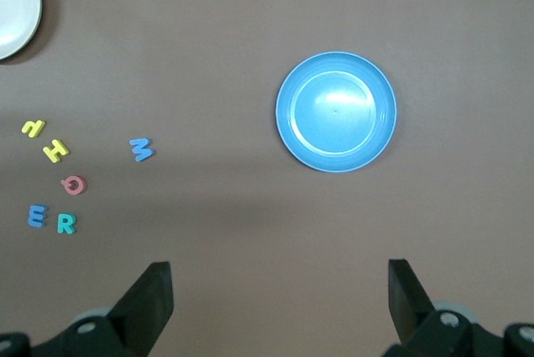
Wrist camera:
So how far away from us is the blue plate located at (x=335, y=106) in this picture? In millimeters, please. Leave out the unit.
622
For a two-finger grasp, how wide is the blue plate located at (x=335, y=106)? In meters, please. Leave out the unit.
0.198
